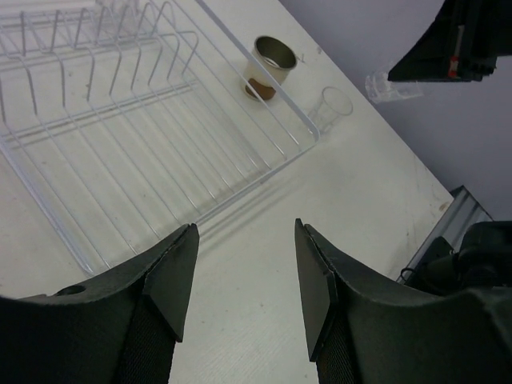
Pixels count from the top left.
Along the gripper's pointing direction, the dish rack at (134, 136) lies ahead of the fingertips by 0.26 metres.
